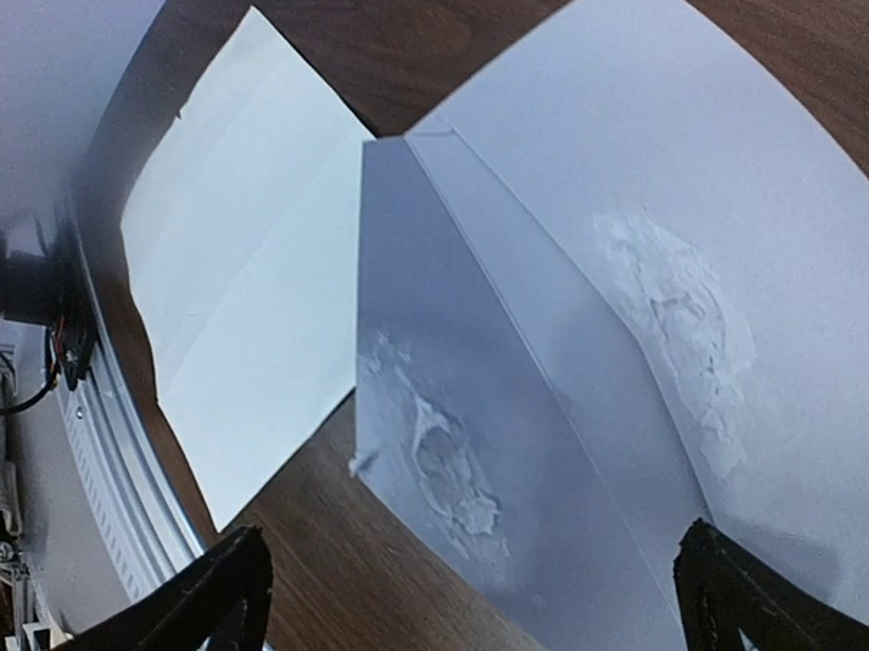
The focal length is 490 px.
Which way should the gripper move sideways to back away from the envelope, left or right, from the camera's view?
right

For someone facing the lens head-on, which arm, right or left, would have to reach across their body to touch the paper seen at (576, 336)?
right

